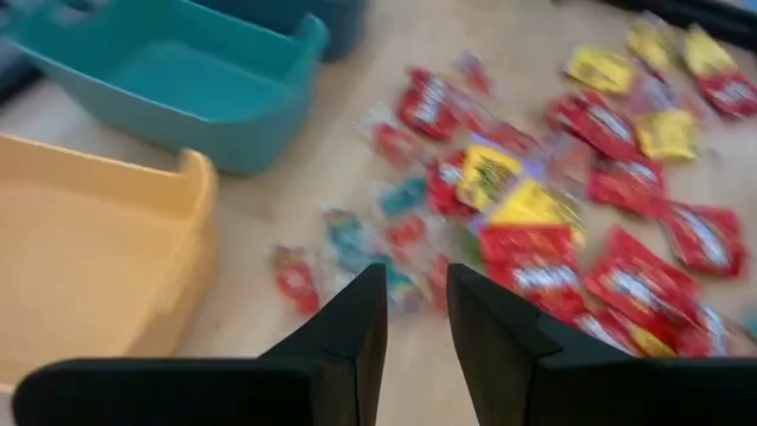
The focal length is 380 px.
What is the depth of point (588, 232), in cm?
33.7
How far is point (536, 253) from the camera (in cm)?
29.8
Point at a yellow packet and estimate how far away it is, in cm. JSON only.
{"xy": [600, 69], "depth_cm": 45.8}
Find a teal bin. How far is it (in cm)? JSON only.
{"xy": [185, 76], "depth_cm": 36.3}
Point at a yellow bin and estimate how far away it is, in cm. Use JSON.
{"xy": [109, 226], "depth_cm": 27.8}
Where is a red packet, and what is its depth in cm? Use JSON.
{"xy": [703, 228], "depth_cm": 34.3}
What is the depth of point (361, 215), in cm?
31.3
